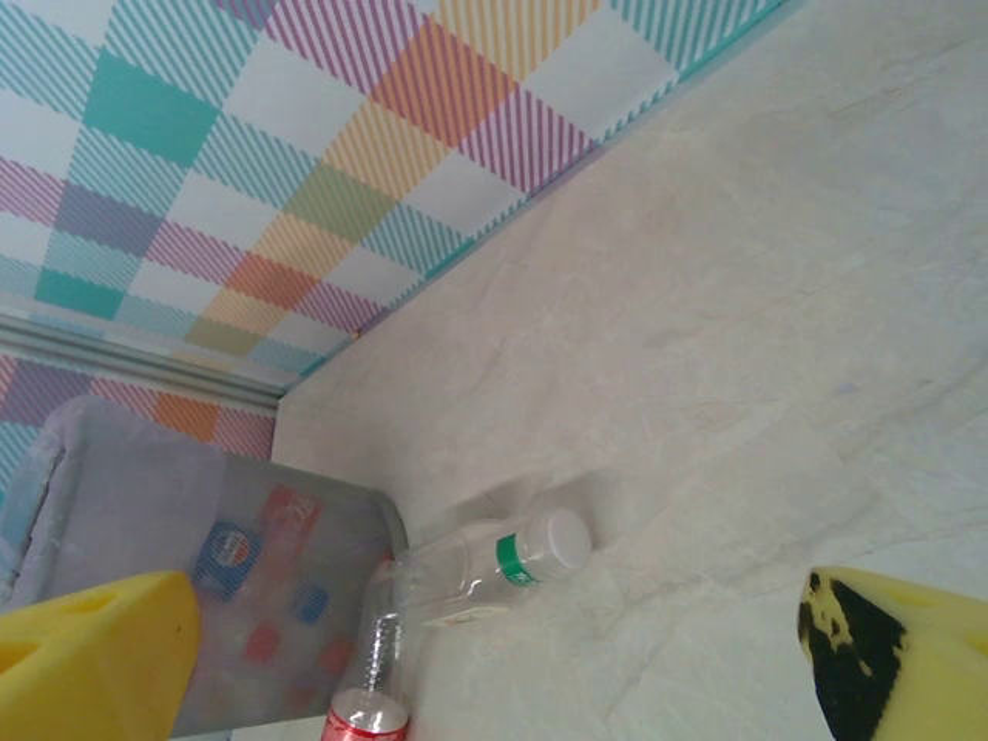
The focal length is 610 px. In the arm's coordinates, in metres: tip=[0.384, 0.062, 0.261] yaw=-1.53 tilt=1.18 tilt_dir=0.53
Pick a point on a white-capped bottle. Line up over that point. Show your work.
White-capped bottle: pixel (465, 578)
Going straight down, the gripper lands at: (973, 656)
Error right in the image ≈ -0.263 m
Error up in the image ≈ 0.059 m
Image right, in the arm's axes = (cos(yaw), sin(yaw)) = (cos(-1.53), sin(-1.53)) = (0.041, -0.999)
Image up, in the arm's axes = (-sin(yaw), cos(yaw)) = (0.999, 0.041)
Move = error right × image right + error up × image up = -0.263 × (0.041, -0.999) + 0.059 × (0.999, 0.041) = (0.048, 0.265) m
Target = tip + move = (0.384, 0.062) + (0.048, 0.265) = (0.432, 0.327) m
Length of the move = √(0.048² + 0.265²) = 0.269 m
Lined up before moving (within 0.02 m)? 0.269 ≥ 0.02, so no
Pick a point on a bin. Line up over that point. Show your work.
Bin: pixel (115, 497)
Going straight down, the gripper lands at: (973, 656)
Error right in the image ≈ -0.389 m
Error up in the image ≈ 0.104 m
Image right, in the arm's axes = (cos(yaw), sin(yaw)) = (cos(-1.53), sin(-1.53)) = (0.041, -0.999)
Image up, in the arm's axes = (-sin(yaw), cos(yaw)) = (0.999, 0.041)
Move = error right × image right + error up × image up = -0.389 × (0.041, -0.999) + 0.104 × (0.999, 0.041) = (0.088, 0.393) m
Target = tip + move = (0.384, 0.062) + (0.088, 0.393) = (0.472, 0.455) m
Length of the move = √(0.088² + 0.393²) = 0.403 m
Lined up before moving (within 0.02 m)? 0.403 ≥ 0.02, so no
